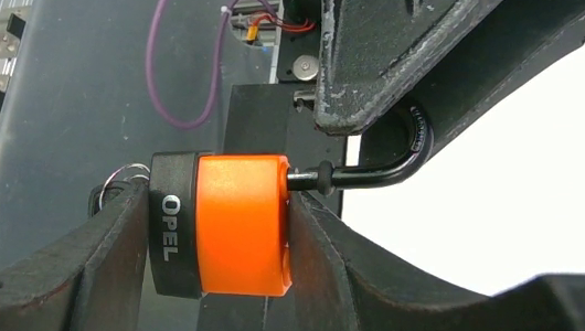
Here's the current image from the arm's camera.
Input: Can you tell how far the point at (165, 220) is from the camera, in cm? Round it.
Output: 14 cm
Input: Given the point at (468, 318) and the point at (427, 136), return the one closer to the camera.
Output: the point at (468, 318)
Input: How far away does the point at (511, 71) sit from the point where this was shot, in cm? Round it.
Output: 14 cm
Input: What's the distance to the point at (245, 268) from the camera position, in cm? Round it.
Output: 14 cm
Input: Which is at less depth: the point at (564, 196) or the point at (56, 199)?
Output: the point at (564, 196)
